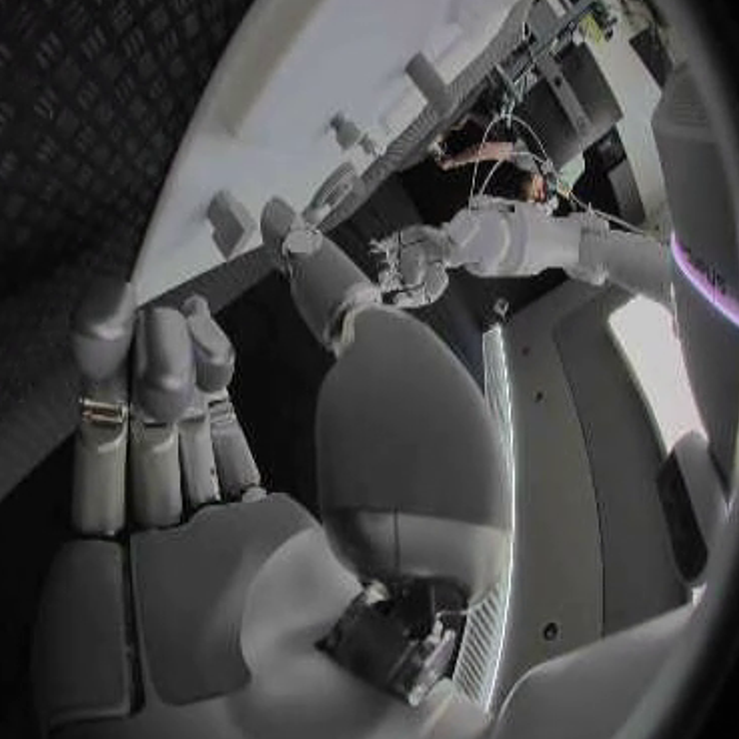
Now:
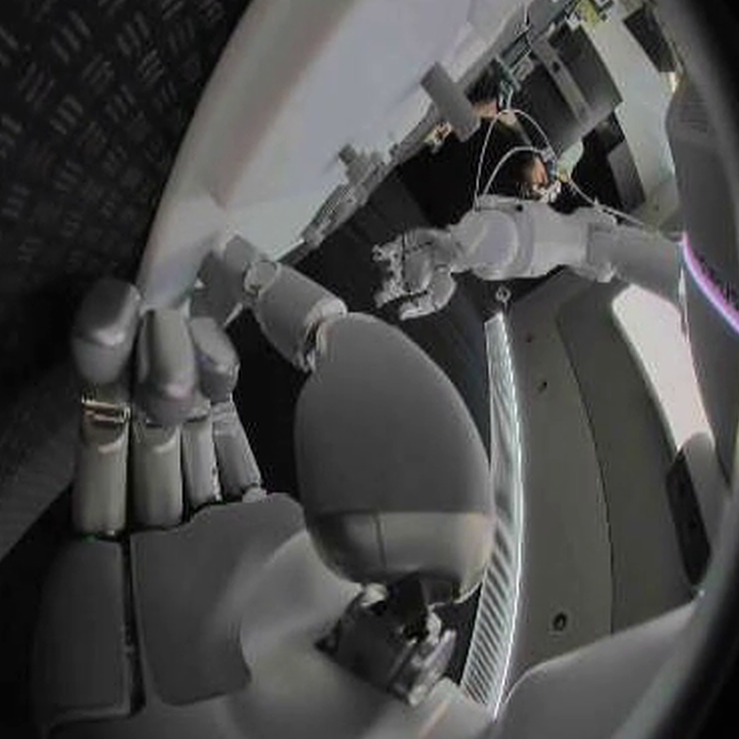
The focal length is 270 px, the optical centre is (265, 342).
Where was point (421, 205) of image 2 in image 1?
[418, 207]
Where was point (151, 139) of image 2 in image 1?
[185, 77]
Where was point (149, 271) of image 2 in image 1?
[168, 195]
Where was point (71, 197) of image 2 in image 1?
[124, 105]
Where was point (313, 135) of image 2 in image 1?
[306, 93]
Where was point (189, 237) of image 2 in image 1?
[203, 172]
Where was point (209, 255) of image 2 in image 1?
[217, 198]
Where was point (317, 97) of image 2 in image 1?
[308, 58]
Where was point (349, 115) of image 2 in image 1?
[337, 83]
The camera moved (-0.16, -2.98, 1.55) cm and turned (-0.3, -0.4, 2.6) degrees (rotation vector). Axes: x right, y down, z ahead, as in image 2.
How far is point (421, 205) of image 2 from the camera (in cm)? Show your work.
In image 1: (418, 207)
Lens distortion: too large to triangulate
Estimated depth ~ 214.3 cm
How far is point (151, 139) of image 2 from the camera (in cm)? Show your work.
In image 1: (185, 77)
Lens distortion: too large to triangulate
Estimated depth ~ 5.5 cm
